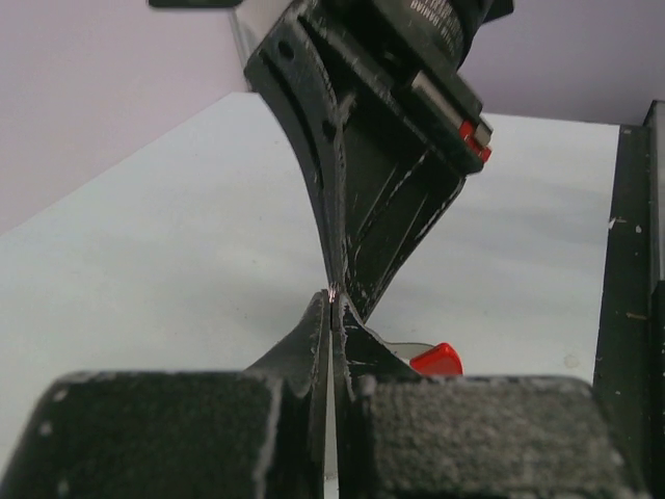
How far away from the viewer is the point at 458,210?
1.518ft

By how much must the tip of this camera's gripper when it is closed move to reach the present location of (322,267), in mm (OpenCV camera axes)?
(-12, -2, 270)

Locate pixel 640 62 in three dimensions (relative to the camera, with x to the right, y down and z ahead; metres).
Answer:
(0.432, -0.269, 0.570)

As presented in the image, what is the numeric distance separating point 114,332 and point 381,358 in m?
0.381

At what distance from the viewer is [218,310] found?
15.55 inches

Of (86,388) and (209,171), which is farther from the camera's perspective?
(209,171)

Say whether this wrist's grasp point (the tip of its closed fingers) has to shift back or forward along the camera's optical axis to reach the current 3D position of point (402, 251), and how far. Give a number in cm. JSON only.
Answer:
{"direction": "forward", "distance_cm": 3.2}

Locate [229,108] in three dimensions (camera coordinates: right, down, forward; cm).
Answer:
(-20.8, -28.0, 78.6)

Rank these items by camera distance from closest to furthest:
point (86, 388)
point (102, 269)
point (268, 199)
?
1. point (86, 388)
2. point (102, 269)
3. point (268, 199)

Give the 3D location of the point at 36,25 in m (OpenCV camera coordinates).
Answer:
(-0.391, -0.296, 0.526)

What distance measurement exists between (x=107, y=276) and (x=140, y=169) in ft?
0.808

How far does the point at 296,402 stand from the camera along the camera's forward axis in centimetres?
4.2

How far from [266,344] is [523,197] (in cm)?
33.2

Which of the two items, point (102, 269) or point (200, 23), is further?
point (200, 23)

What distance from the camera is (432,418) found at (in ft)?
0.107

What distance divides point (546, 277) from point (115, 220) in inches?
20.50

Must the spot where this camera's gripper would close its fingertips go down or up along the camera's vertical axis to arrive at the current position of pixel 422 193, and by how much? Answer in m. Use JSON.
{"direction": "up", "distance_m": 0.044}

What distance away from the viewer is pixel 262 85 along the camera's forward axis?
0.581 ft

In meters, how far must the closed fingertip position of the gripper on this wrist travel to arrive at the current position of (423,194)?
0.070

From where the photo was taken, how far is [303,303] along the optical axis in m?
0.388

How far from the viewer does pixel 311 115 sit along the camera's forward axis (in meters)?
0.163

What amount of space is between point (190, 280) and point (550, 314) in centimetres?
35.0

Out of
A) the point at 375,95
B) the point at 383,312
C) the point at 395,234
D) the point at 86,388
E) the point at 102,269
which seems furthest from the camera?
the point at 102,269

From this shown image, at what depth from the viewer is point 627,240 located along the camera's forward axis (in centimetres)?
40.5

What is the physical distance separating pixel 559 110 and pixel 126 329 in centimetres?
69.5

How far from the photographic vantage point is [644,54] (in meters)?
0.562

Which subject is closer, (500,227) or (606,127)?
(500,227)
